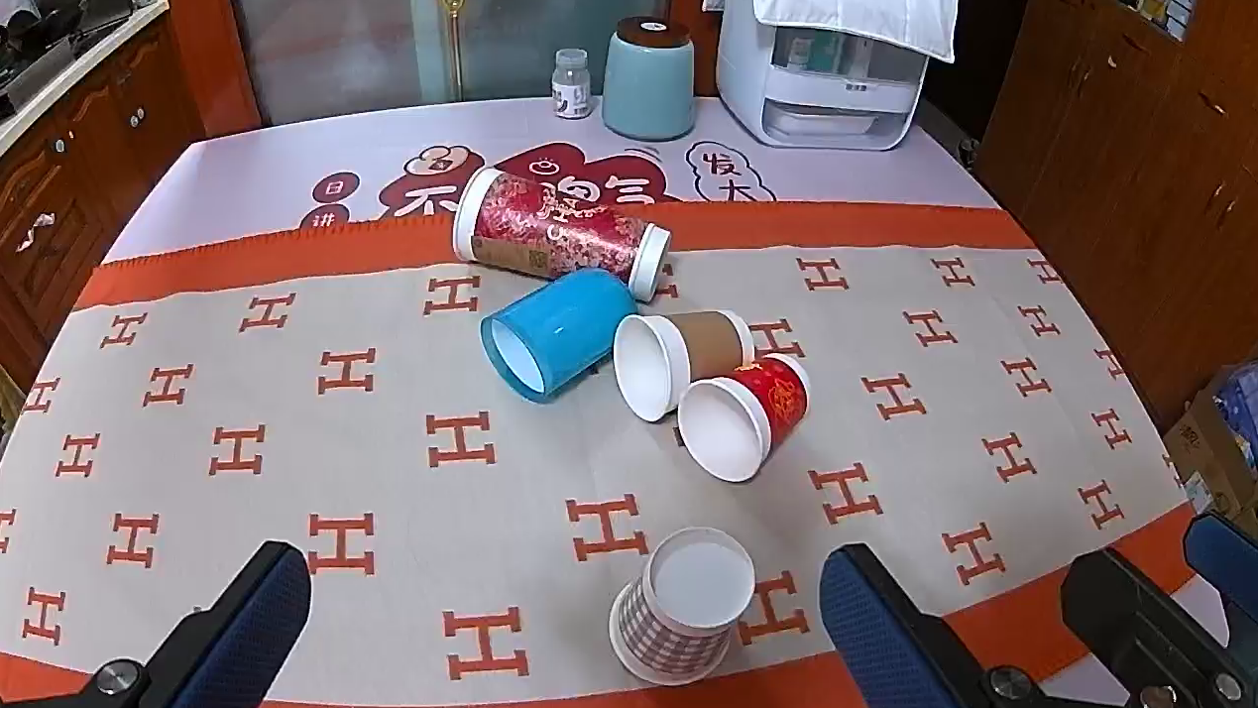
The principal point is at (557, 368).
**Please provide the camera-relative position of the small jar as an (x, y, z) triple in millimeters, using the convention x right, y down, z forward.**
(19, -376, 715)

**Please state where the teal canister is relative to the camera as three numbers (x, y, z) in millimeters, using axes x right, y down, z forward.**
(107, -348, 651)

